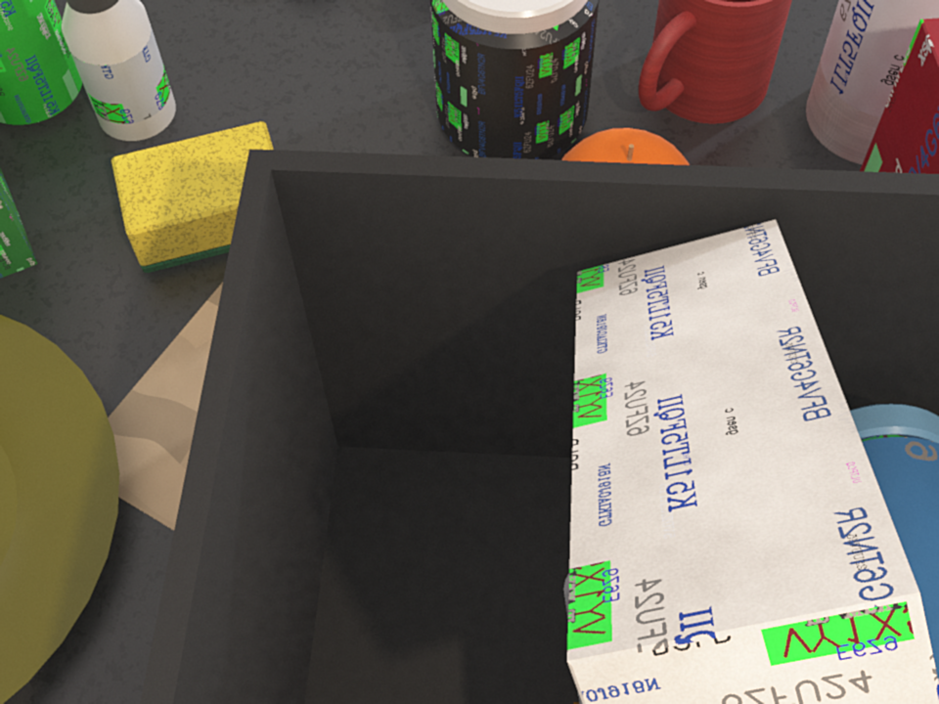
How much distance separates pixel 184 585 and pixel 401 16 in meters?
0.507

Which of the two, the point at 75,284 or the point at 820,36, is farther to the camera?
the point at 820,36

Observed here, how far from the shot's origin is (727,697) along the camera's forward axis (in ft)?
0.832

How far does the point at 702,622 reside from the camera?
0.251 meters

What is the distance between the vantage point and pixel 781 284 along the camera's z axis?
1.246 ft

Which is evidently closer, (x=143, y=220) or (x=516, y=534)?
(x=516, y=534)

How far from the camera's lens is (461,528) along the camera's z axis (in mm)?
594

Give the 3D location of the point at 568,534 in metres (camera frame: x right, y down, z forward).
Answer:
(0.048, 0.088, 0.592)

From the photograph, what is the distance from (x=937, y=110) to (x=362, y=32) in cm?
37.1

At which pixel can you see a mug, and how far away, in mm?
(712, 57), 682 mm

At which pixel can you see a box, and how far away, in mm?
[727,496], 288 mm

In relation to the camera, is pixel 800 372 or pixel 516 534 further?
pixel 516 534

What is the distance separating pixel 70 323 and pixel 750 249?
1.307ft

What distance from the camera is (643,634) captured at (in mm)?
254

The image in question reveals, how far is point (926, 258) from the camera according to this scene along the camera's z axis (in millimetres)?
453

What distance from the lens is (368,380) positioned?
1.830 feet

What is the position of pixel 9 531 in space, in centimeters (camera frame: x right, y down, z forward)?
(-22.2, 8.7, 59.6)

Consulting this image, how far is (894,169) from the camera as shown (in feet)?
1.920

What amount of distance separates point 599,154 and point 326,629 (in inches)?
10.60
